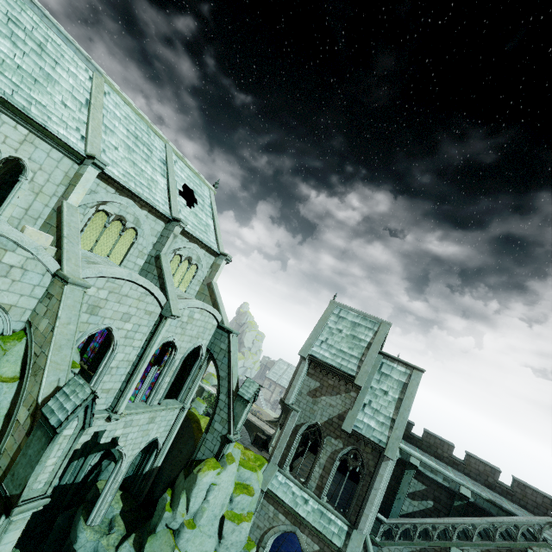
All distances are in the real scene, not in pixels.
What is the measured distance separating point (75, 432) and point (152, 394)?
962cm

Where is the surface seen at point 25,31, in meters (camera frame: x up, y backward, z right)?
(11.21, -12.66, -11.49)

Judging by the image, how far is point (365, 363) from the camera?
2133cm

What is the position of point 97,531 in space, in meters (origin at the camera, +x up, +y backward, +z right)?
(-15.22, -16.42, -10.60)

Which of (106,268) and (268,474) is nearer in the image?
(106,268)

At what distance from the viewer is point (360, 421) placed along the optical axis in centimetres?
2011

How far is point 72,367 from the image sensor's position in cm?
1183

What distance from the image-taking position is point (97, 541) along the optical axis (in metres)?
16.0

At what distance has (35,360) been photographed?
9578 millimetres

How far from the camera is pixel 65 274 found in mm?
10469

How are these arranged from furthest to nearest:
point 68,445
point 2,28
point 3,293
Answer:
1. point 2,28
2. point 3,293
3. point 68,445

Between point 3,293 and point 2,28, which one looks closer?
point 3,293

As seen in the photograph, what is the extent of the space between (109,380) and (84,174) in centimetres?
1045

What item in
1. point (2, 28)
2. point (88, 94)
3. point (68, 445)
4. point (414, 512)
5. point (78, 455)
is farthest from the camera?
point (78, 455)

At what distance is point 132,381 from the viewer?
15.2 meters

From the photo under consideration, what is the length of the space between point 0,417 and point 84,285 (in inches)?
195

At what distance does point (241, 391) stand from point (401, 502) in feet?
47.4

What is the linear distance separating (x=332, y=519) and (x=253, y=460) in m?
6.52

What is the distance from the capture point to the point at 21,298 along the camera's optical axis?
10219 mm

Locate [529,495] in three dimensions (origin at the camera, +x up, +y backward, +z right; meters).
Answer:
(-16.28, -20.47, 18.77)

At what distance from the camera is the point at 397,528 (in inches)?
753

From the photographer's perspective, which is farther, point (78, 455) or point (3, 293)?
point (78, 455)

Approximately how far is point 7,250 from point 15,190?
3.97 metres
